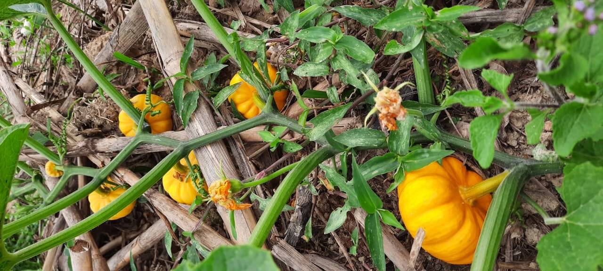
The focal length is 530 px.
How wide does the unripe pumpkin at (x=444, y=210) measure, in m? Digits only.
0.104
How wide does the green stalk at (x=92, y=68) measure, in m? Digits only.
0.010
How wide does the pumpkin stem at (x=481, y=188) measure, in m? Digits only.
0.014
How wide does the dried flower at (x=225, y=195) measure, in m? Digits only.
0.027
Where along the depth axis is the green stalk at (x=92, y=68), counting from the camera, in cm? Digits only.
62.7
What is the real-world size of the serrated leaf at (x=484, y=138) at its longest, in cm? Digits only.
3.8
